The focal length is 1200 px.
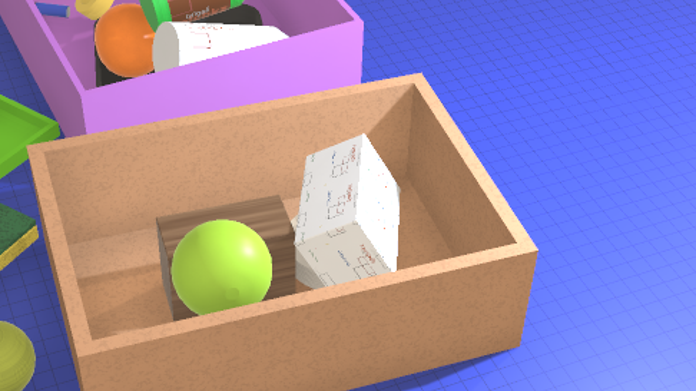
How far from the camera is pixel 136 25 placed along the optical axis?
129.4 centimetres

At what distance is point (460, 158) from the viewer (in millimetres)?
1085

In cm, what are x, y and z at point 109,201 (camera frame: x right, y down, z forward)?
(-22.4, 0.5, 113.1)

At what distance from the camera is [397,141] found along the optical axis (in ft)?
3.96

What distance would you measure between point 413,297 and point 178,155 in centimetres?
28.3

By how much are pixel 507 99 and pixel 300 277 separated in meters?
0.37

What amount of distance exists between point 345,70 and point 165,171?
0.24m

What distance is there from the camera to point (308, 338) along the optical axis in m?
0.97

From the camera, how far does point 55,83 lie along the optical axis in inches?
48.74

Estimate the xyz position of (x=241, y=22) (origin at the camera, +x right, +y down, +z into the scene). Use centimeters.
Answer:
(-12.7, -20.6, 143.6)

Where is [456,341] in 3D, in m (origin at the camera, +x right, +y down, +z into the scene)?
(0.093, 0.126, 1.037)

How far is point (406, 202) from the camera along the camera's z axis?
1209mm

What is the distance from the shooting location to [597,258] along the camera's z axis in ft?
3.81

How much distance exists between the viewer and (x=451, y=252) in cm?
115.6

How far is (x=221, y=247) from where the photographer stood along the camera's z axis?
3.148ft
